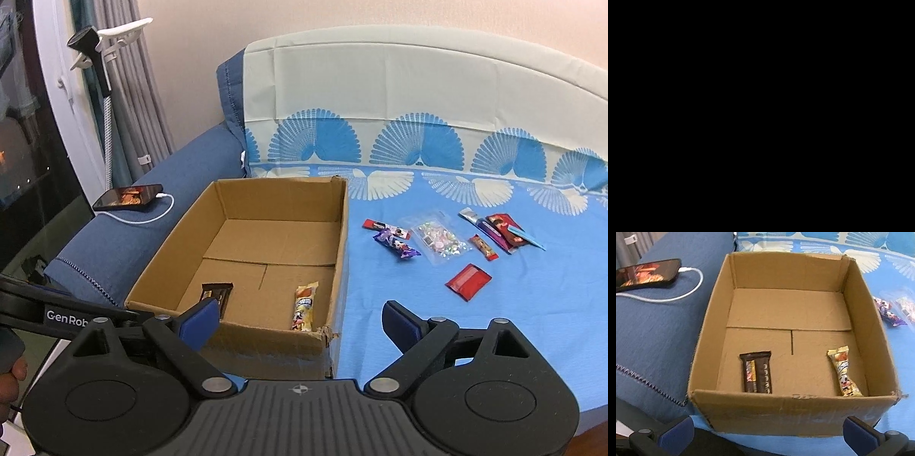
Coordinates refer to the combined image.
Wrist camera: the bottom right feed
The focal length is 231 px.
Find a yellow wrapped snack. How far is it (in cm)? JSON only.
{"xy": [844, 371], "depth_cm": 35.7}
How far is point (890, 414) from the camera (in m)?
0.36
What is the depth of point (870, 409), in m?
0.28
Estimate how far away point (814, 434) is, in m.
0.35
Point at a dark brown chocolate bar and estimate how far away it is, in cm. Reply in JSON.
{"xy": [756, 373], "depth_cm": 37.3}
